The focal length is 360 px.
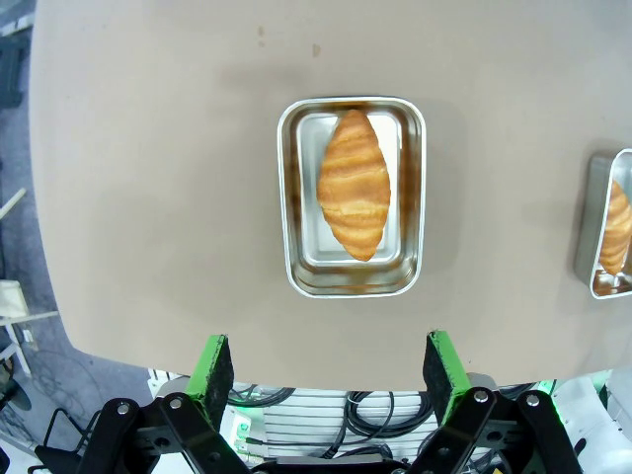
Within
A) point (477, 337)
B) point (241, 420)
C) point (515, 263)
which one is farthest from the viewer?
point (241, 420)

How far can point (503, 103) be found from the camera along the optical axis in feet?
1.050

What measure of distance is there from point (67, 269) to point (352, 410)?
1.786 ft

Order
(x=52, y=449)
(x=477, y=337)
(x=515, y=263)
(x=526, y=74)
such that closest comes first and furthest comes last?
(x=526, y=74), (x=515, y=263), (x=477, y=337), (x=52, y=449)

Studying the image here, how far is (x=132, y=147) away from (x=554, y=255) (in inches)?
20.24

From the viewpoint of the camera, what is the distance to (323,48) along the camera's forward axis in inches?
12.30

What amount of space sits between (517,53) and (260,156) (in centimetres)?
29.8

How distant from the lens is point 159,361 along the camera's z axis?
0.453 meters

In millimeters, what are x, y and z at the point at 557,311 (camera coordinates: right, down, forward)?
(330, 95, 403)

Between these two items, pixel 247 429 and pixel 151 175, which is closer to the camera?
pixel 151 175

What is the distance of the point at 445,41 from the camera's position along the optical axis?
0.302m

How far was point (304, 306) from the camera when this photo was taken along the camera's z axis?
41.0cm

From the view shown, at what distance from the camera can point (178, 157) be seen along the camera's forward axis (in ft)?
1.164

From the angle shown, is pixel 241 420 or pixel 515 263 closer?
pixel 515 263

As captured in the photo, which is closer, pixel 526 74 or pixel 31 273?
pixel 526 74

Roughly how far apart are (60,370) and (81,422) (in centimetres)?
47.4

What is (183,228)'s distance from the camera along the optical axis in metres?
0.382

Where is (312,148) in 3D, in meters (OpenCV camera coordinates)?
(-0.003, -0.092, 0.345)

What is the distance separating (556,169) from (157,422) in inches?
16.97

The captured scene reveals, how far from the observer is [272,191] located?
0.364 m

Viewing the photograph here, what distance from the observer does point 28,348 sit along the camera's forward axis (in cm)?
163.1

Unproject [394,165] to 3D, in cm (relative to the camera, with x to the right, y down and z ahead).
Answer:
(7.9, -7.6, 34.5)

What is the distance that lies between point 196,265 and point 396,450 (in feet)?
2.053
